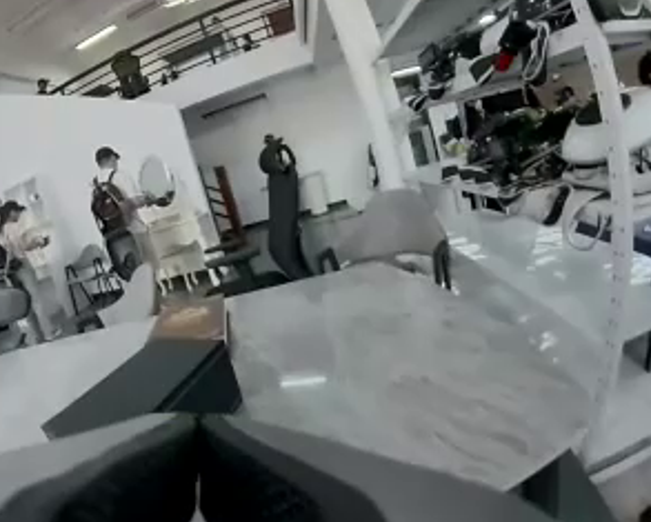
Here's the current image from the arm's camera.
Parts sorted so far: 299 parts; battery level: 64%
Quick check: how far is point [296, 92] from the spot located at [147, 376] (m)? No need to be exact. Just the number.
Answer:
6.0
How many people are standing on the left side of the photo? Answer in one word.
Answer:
Two
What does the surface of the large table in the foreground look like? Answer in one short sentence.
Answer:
It is a pale grey, glossy surface with a marble-like pattern.
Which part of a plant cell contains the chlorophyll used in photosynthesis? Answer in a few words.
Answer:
The chloroplast
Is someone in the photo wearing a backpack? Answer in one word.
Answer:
Yes
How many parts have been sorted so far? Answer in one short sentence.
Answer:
So far, 299 parts have been sorted.
